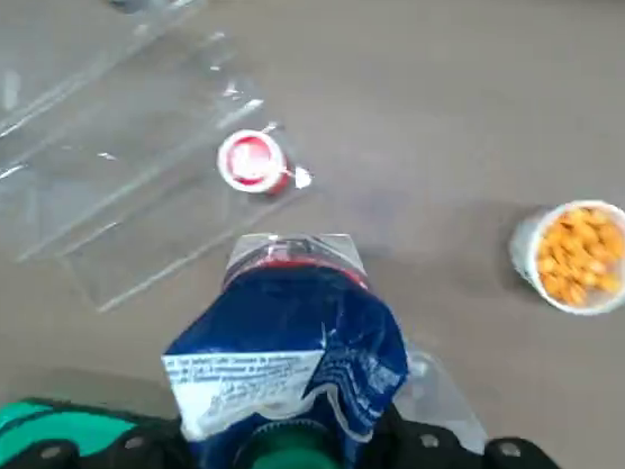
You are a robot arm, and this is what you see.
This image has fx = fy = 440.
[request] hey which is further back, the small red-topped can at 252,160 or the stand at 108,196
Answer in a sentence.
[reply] Looking at the small red-topped can at 252,160 and the stand at 108,196, the one further back is the stand.
